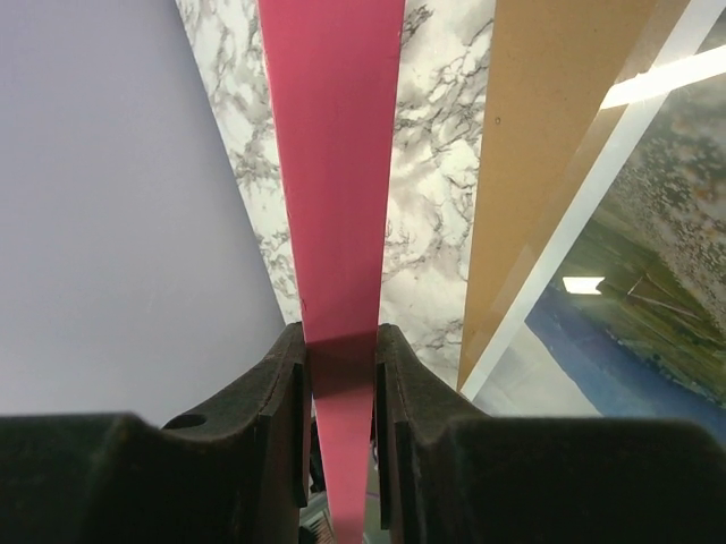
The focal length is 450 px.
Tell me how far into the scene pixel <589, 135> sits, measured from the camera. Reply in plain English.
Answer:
About 28.1 centimetres from the camera.
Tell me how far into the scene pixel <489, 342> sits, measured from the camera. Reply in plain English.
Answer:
About 41.9 centimetres from the camera.
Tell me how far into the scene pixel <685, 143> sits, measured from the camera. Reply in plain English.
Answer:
About 24.1 centimetres from the camera.
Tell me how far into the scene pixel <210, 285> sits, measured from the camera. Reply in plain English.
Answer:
About 84.2 centimetres from the camera.
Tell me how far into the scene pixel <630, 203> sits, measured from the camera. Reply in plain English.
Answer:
About 27.5 centimetres from the camera.
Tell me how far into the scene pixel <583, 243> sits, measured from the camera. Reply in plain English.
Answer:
About 30.9 centimetres from the camera.
